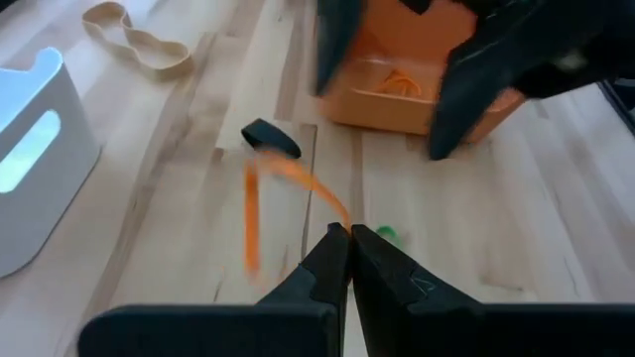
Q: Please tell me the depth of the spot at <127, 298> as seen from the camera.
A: Around 20.1 centimeters.
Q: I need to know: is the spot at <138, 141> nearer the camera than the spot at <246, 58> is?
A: Yes.
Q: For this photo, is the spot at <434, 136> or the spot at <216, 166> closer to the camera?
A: It looks like the spot at <434, 136> is nearer.
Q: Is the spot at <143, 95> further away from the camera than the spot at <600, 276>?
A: Yes.
